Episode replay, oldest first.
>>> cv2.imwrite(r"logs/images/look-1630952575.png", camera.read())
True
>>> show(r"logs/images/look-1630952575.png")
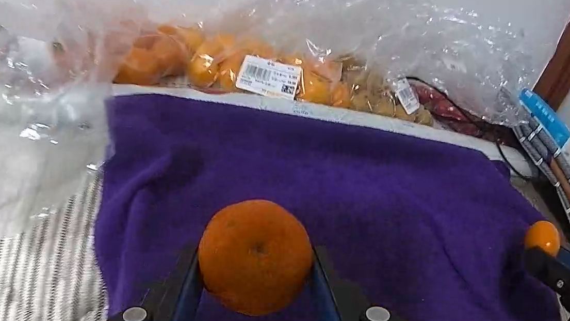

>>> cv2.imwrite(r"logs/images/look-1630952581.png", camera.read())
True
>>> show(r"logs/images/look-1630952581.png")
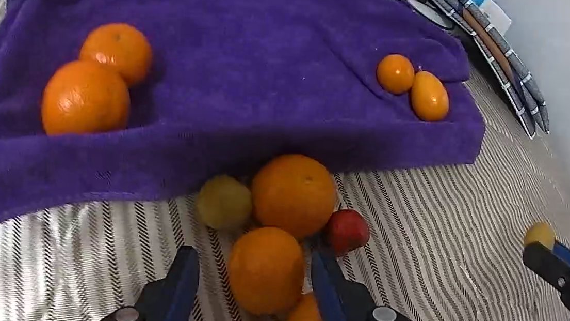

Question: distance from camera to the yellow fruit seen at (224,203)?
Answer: about 13.2 cm

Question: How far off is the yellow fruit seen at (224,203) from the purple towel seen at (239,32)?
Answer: about 15.0 cm

